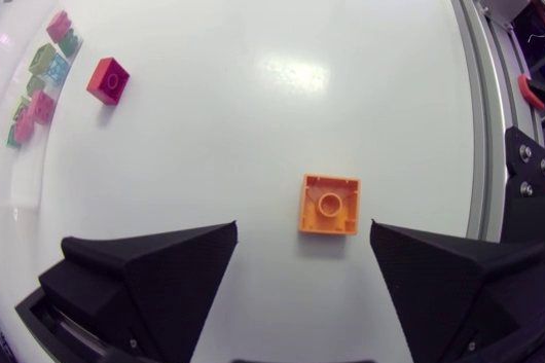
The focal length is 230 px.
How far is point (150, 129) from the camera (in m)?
0.15
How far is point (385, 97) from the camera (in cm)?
16.7
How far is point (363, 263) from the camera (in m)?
0.14
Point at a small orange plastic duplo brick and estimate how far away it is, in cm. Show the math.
Pixel: (329, 193)
Opposite edges: (302, 202), (358, 207)
Size in the image = sqrt((358 - 302)^2 + (207 - 202)^2) = 56 px
Actual size ≈ 3.3 cm
Distance from the camera = focal length * actual size / size in the image = 230 * 3.3 / 56 = 13.6 cm
